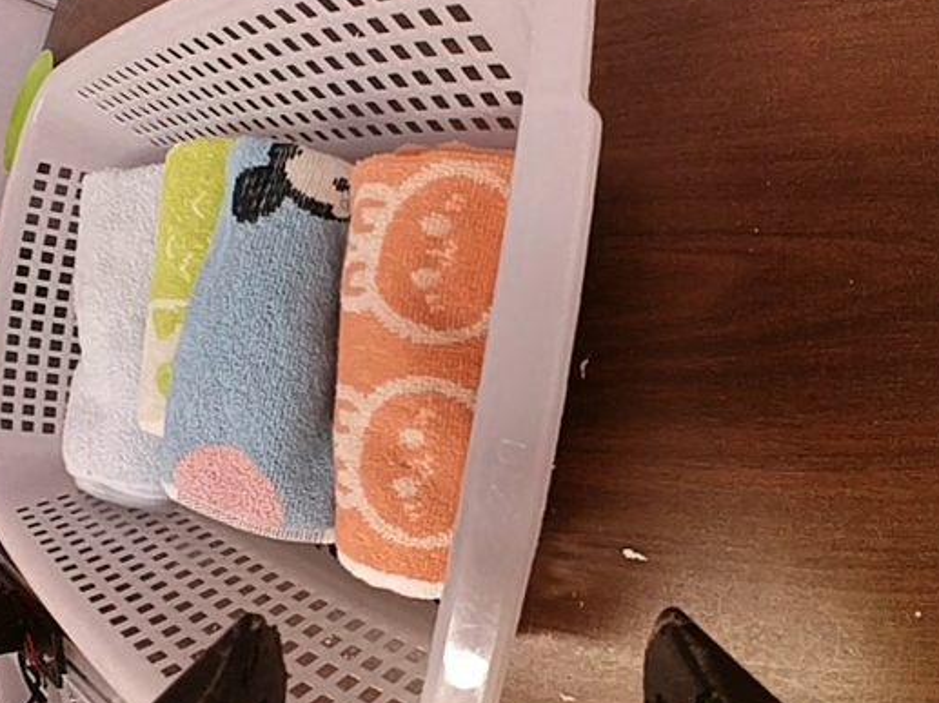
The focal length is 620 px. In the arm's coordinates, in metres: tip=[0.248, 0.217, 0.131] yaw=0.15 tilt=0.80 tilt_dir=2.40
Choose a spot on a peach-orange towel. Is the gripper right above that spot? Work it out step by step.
Peach-orange towel: at (427, 226)
Where the gripper would land: (507, 622)
Gap right in the image ≈ -0.036 m
Gap up in the image ≈ 0.090 m
Image right, in the arm's axes = (cos(yaw), sin(yaw)) = (cos(0.15), sin(0.15)) = (0.989, 0.149)
Image up, in the arm's axes = (-sin(yaw), cos(yaw)) = (-0.149, 0.989)
Move = gap right × image right + gap up × image up = -0.036 × (0.989, 0.149) + 0.090 × (-0.149, 0.989) = (-0.049, 0.084) m
New position = tip + move = (0.248, 0.217) + (-0.049, 0.084) = (0.199, 0.301) m
Length of the move = √((-0.049)² + 0.084²) = 0.097 m
Lined up (within 0.02 m)? 0.097 ≥ 0.02, so no
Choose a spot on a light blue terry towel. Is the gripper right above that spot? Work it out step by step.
Light blue terry towel: at (253, 380)
Where the gripper would land: (507, 622)
Gap right in the image ≈ -0.099 m
Gap up in the image ≈ 0.052 m
Image right, in the arm's axes = (cos(yaw), sin(yaw)) = (cos(0.15), sin(0.15)) = (0.989, 0.149)
Image up, in the arm's axes = (-sin(yaw), cos(yaw)) = (-0.149, 0.989)
Move = gap right × image right + gap up × image up = -0.099 × (0.989, 0.149) + 0.052 × (-0.149, 0.989) = (-0.106, 0.037) m
New position = tip + move = (0.248, 0.217) + (-0.106, 0.037) = (0.142, 0.254) m
Length of the move = √((-0.106)² + 0.037²) = 0.112 m
Lined up (within 0.02 m)? 0.112 ≥ 0.02, so no
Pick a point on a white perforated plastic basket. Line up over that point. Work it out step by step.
White perforated plastic basket: at (434, 22)
Where the gripper would land: (507, 622)
Gap right in the image ≈ -0.032 m
Gap up in the image ≈ 0.156 m
Image right, in the arm's axes = (cos(yaw), sin(yaw)) = (cos(0.15), sin(0.15)) = (0.989, 0.149)
Image up, in the arm's axes = (-sin(yaw), cos(yaw)) = (-0.149, 0.989)
Move = gap right × image right + gap up × image up = -0.032 × (0.989, 0.149) + 0.156 × (-0.149, 0.989) = (-0.055, 0.150) m
New position = tip + move = (0.248, 0.217) + (-0.055, 0.150) = (0.193, 0.367) m
Length of the move = √((-0.055)² + 0.150²) = 0.160 m
Lined up already (within 0.02 m)? 0.160 ≥ 0.02, so no
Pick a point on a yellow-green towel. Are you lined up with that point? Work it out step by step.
Yellow-green towel: at (197, 166)
Where the gripper would land: (507, 622)
Gap right in the image ≈ -0.159 m
Gap up in the image ≈ 0.146 m
Image right, in the arm's axes = (cos(yaw), sin(yaw)) = (cos(0.15), sin(0.15)) = (0.989, 0.149)
Image up, in the arm's axes = (-sin(yaw), cos(yaw)) = (-0.149, 0.989)
Move = gap right × image right + gap up × image up = -0.159 × (0.989, 0.149) + 0.146 × (-0.149, 0.989) = (-0.179, 0.121) m
New position = tip + move = (0.248, 0.217) + (-0.179, 0.121) = (0.069, 0.338) m
Length of the move = √((-0.179)² + 0.121²) = 0.216 m
Lined up (within 0.02 m)? 0.216 ≥ 0.02, so no
